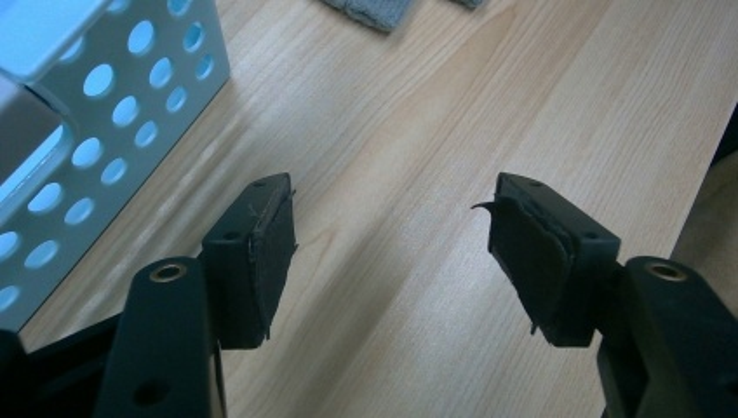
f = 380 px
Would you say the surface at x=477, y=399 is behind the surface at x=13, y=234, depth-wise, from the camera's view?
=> yes
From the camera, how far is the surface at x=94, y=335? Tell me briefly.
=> Around 6.6 cm.
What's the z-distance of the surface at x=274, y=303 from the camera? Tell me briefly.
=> That's 8.7 cm.
